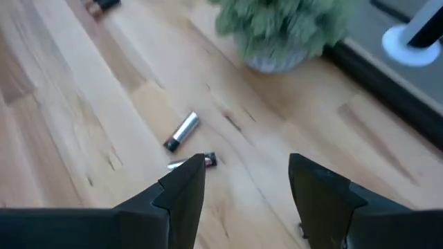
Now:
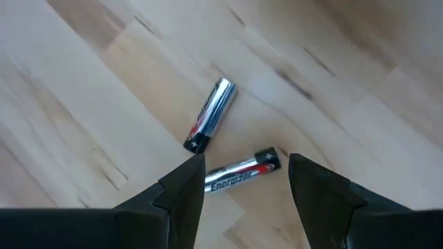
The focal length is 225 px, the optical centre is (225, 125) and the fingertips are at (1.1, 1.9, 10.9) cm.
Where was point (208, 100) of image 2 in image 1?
[182, 123]
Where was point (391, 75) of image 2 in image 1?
[285, 124]
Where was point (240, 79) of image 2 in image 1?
[203, 115]
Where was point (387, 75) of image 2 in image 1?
[283, 124]
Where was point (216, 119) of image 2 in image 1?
[185, 133]
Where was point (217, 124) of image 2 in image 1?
[185, 136]
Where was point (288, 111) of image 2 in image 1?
[226, 136]
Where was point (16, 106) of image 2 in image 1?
[68, 114]
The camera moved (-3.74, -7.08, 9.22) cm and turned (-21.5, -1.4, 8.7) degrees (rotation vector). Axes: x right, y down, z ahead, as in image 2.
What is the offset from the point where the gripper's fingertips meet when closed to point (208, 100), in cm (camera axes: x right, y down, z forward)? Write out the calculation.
In image 1: (182, 123)
Lens distortion: small
With the camera's turn undone = (182, 123) rotated by (21.5, 1.4, -8.7) degrees = (178, 42)
Shift in y = 42 - 100 = -58 px
Pixels from centre = 42 - 125 = -83 px
Depth = (focal length * move down - pixels from centre * move ahead) / shift = (225 * (-7.08) - (-83) * 9.22) / (-58) = (-1593 - (-765.26)) / (-58) = -827.74 / (-58) = 14.3 cm
Right of the camera = (x - centre x) * depth / focal length = (208 - 225) * 14.3 / 225 = -1.1 cm
Down from the camera = (y - centre y) * depth / focal length = (100 - 125) * 14.3 / 225 = -1.6 cm
Offset = (right, down, depth) - fingertips = (-1.1, -1.6, 14.3) - (1.1, 1.9, 10.9) = (-2.2, -3.5, 3.4) cm
Between the fingers? no
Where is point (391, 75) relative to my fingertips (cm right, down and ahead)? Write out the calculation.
In image 1: (285, 124)
Lens distortion: small
With the camera's turn undone = (285, 124) rotated by (21.5, 1.4, -8.7) degrees = (289, 24)
Shift in x = 289 - 391 = -102 px
Pixels from centre = 289 - 225 = 64 px
Depth = (focal length * move right - pixels from centre * move ahead) / shift = (225 * (-3.74) - 64 * 9.22) / (-102) = (-841.5 - 590.08) / (-102) = -1431.58 / (-102) = 14.0 cm
Right of the camera ~ 10.5 cm
Down from the camera ~ -3.2 cm
Offset = (right, down, depth) - fingertips = (10.5, -3.2, 14.0) - (1.1, 1.9, 10.9) = (9.4, -5.1, 3.1) cm
Between the fingers? no
